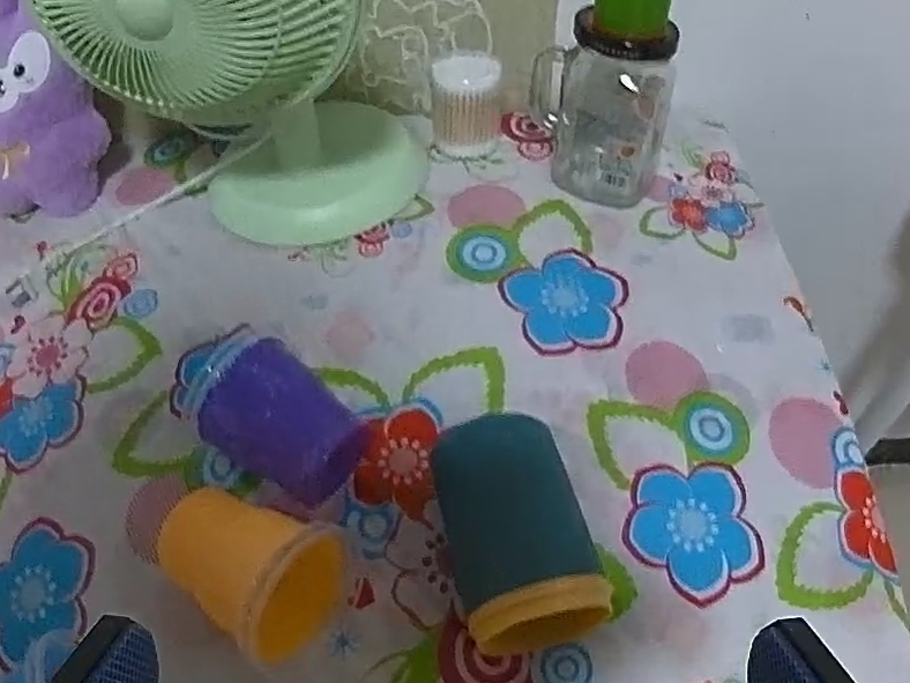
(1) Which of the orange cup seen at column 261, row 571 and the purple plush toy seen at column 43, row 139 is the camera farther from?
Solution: The purple plush toy is more distant.
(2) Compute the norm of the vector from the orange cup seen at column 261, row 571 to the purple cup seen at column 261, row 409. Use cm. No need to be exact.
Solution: approx 9 centimeters
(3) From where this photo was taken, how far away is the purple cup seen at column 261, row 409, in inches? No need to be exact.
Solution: 14 inches or so.
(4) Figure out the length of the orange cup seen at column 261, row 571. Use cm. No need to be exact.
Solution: 9 centimeters or so.
